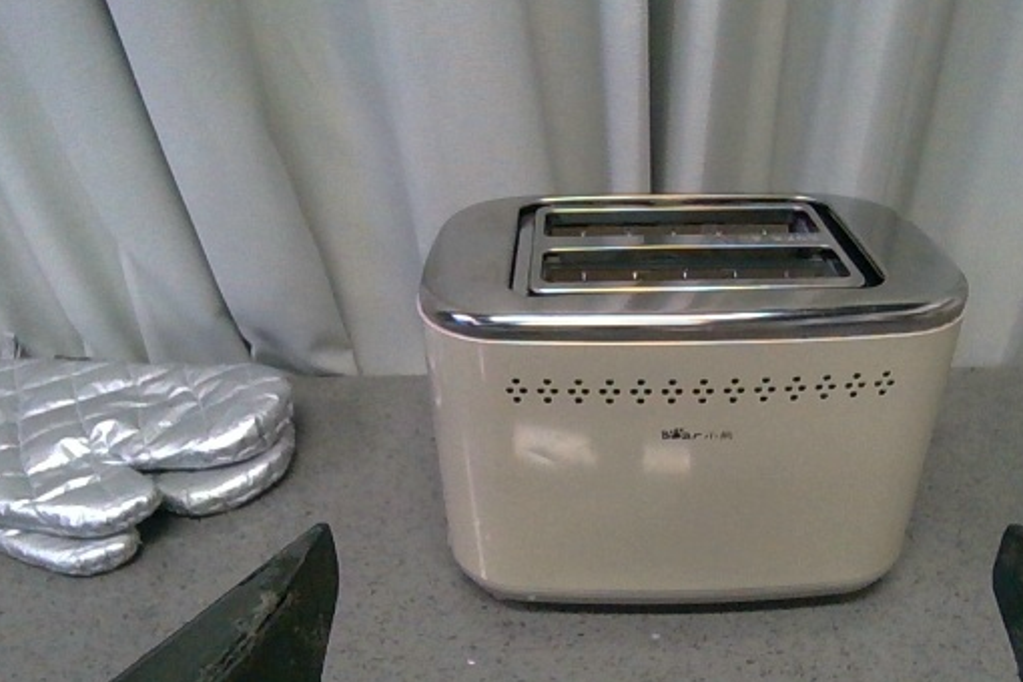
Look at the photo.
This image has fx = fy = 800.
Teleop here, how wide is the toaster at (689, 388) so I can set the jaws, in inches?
Approx. 9.2 inches.
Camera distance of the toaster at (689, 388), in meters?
Approx. 0.345 meters.
